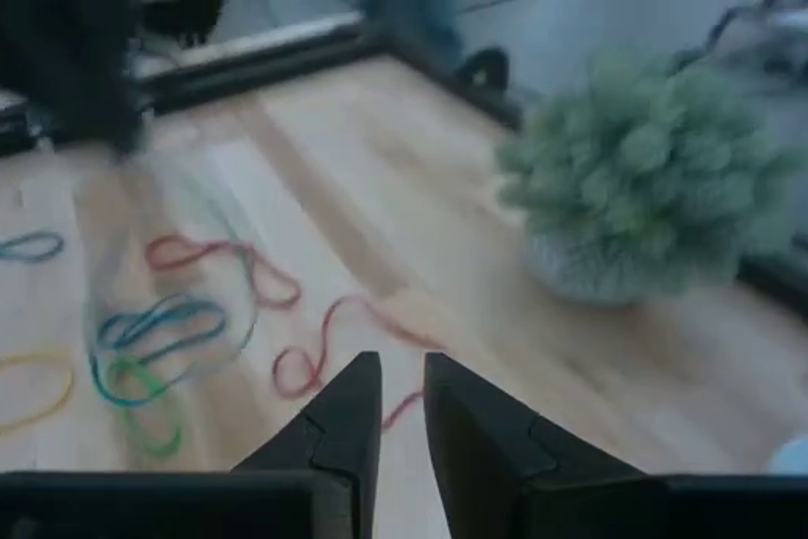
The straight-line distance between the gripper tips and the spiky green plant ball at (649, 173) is 0.20 metres.
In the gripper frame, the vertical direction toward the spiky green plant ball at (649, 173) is up.
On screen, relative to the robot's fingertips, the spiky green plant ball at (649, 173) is higher.
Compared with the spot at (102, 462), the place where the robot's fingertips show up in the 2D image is higher.
